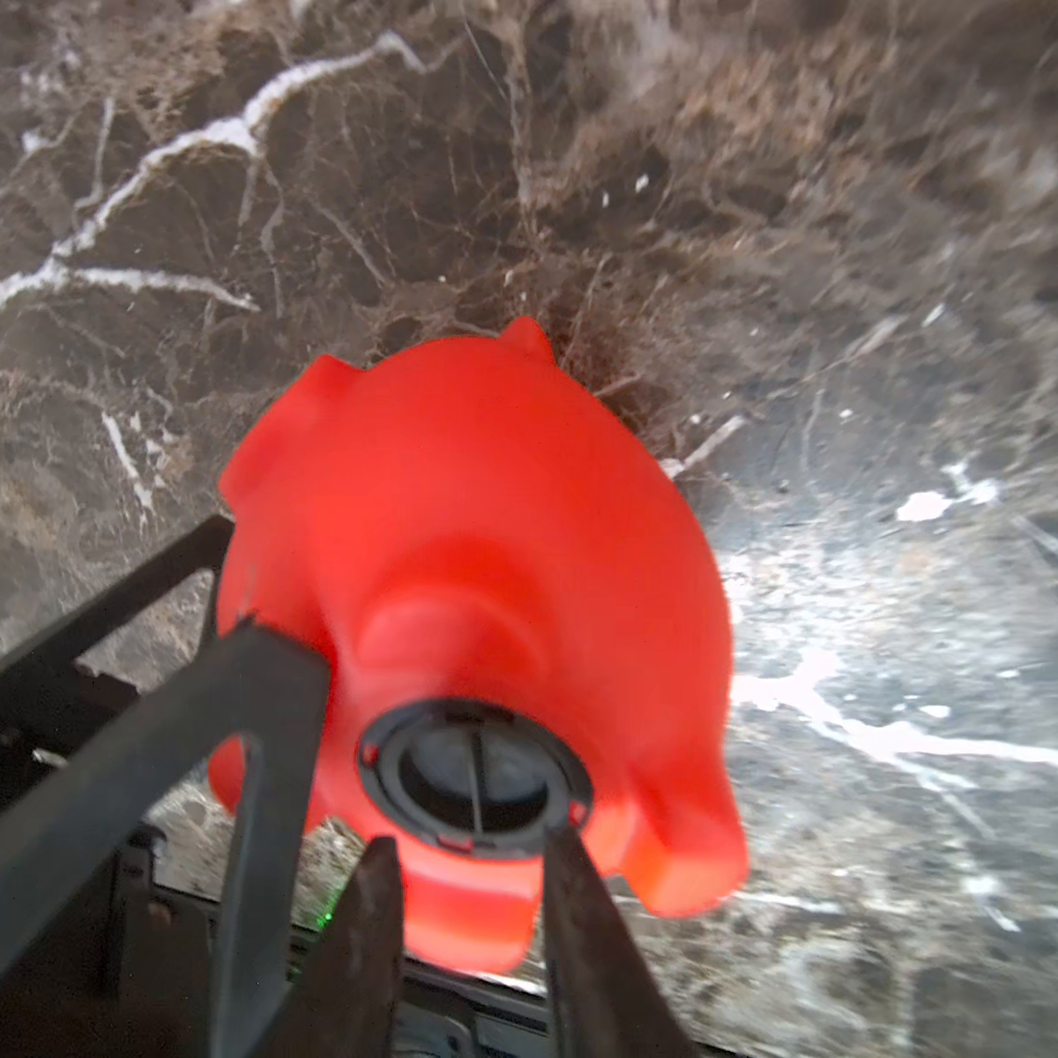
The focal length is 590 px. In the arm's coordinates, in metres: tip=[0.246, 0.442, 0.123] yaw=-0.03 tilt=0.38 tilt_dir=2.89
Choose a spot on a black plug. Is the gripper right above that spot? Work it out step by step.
Black plug: pixel (476, 778)
Spot straight below the gripper: (498, 811)
Error right in the image ≈ -0.003 m
Error up in the image ≈ 0.007 m
Image right, in the arm's axes = (cos(yaw), sin(yaw)) = (cos(-0.03), sin(-0.03)) = (1.000, -0.030)
Image up, in the arm's axes = (-sin(yaw), cos(yaw)) = (0.030, 1.000)
Move = error right * image right + error up * image up = -0.003 * (1.000, -0.030) + 0.007 * (0.030, 1.000) = (-0.003, 0.007) m
New position = tip + move = (0.246, 0.442) + (-0.003, 0.007) = (0.243, 0.449) m
Length of the move = sqrt((-0.003)^2 + 0.007^2) = 0.008 m
Lined up (within 0.02 m)? 0.008 < 0.02, so yes
